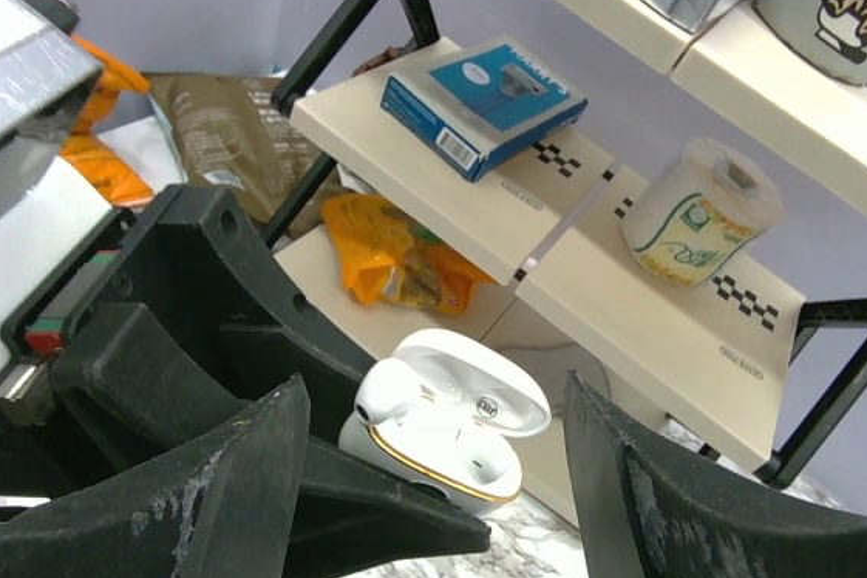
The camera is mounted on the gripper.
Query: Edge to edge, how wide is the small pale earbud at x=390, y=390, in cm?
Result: 2.0 cm
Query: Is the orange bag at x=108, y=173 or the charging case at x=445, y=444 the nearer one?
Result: The charging case
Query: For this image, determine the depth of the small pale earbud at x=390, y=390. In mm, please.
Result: 169 mm
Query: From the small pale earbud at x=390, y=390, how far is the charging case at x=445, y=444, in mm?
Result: 23 mm
